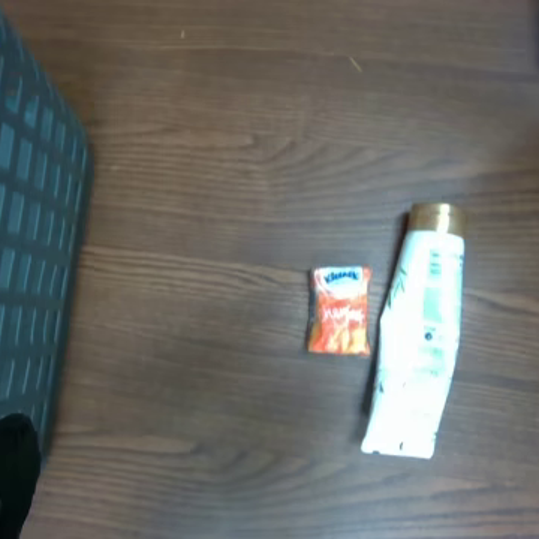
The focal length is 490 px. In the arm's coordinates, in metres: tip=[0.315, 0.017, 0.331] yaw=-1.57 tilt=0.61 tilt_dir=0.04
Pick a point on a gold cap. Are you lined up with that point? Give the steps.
Gold cap: at (440, 217)
Where the gripper would land if it went straight down: (294, 366)
Error right in the image ≈ 0.121 m
Error up in the image ≈ 0.126 m
Image right, in the arm's axes = (cos(yaw), sin(yaw)) = (cos(-1.57), sin(-1.57)) = (0.001, -1.000)
Image up, in the arm's axes = (-sin(yaw), cos(yaw)) = (1.000, 0.001)
Move = error right × image right + error up × image up = 0.121 × (0.001, -1.000) + 0.126 × (1.000, 0.001) = (0.126, -0.121) m
New position = tip + move = (0.315, 0.017) + (0.126, -0.121) = (0.441, -0.104) m
Length of the move = √(0.126² + (-0.121)²) = 0.175 m
Lined up (within 0.02 m)? 0.175 ≥ 0.02, so no
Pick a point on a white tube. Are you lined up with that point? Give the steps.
White tube: at (424, 306)
Where the gripper would land if it went straight down: (294, 366)
Error right in the image ≈ 0.106 m
Error up in the image ≈ 0.052 m
Image right, in the arm's axes = (cos(yaw), sin(yaw)) = (cos(-1.57), sin(-1.57)) = (0.001, -1.000)
Image up, in the arm's axes = (-sin(yaw), cos(yaw)) = (1.000, 0.001)
Move = error right × image right + error up × image up = 0.106 × (0.001, -1.000) + 0.052 × (1.000, 0.001) = (0.052, -0.106) m
New position = tip + move = (0.315, 0.017) + (0.052, -0.106) = (0.367, -0.089) m
Length of the move = √(0.052² + (-0.106)²) = 0.118 m
Lined up (within 0.02 m)? 0.118 ≥ 0.02, so no
